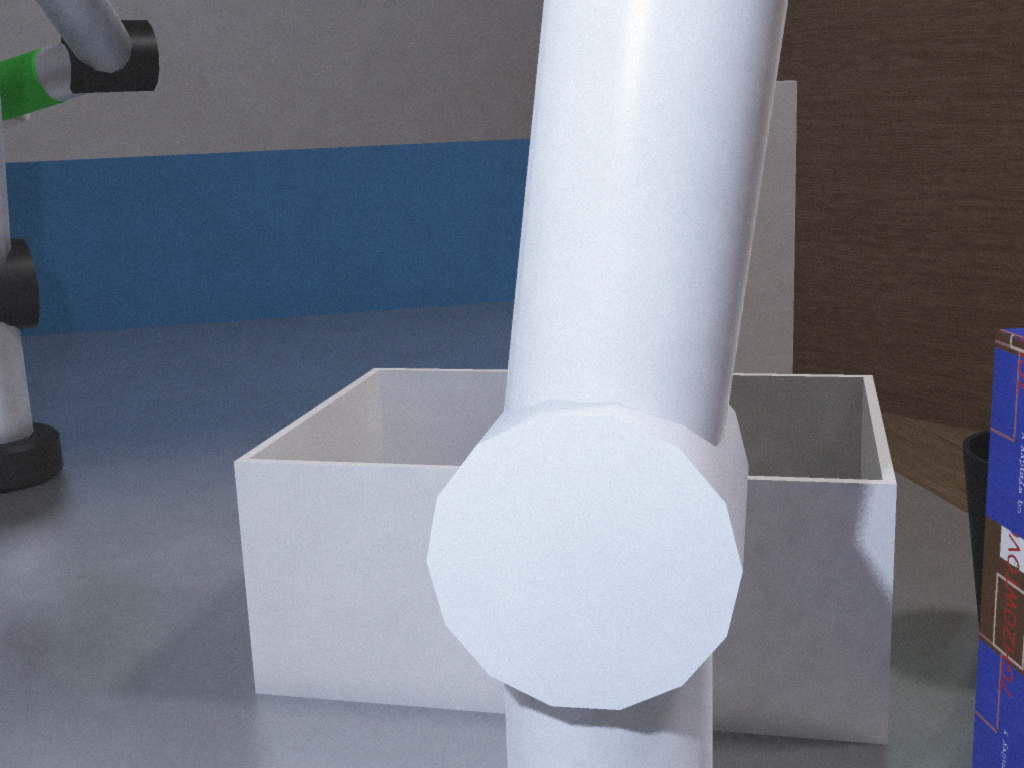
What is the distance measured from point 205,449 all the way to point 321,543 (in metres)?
0.49

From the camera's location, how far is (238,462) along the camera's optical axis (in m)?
0.58

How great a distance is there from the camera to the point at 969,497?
60.6cm

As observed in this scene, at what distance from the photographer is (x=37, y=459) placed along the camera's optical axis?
0.95 metres

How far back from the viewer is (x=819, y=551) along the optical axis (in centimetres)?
52.6

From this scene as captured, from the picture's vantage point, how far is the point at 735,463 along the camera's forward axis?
0.38 m

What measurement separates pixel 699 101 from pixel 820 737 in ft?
1.09

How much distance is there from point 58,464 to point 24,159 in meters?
2.76

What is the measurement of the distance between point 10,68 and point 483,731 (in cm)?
96.4

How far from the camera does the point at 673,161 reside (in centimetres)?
32.9

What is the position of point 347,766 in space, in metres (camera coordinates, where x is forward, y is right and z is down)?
(0.539, -0.072, 0.168)

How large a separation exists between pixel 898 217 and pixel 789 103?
1.25m

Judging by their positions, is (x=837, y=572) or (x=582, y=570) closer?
(x=582, y=570)

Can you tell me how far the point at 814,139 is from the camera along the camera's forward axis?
4.25 m

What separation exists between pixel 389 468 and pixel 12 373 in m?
0.51

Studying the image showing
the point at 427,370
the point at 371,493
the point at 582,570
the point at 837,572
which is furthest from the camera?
the point at 427,370

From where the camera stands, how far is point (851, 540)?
521mm

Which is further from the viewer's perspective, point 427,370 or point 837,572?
point 427,370

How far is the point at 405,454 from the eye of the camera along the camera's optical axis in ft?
2.54

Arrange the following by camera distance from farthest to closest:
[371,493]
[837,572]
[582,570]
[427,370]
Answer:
[427,370], [371,493], [837,572], [582,570]

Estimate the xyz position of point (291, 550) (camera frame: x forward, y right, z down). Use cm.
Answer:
(58.4, -10.5, 7.9)

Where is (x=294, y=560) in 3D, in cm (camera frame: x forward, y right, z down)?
(58.5, -10.4, 8.4)

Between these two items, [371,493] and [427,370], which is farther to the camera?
[427,370]
